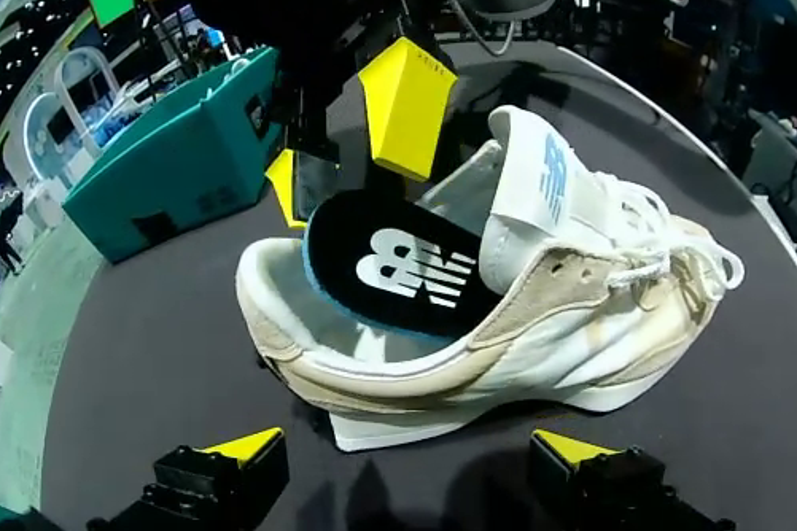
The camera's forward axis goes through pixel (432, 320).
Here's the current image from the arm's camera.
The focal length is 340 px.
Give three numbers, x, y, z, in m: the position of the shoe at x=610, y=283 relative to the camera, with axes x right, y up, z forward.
(0.069, 0.012, 0.112)

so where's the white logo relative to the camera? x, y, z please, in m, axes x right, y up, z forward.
(-0.007, 0.018, 0.121)

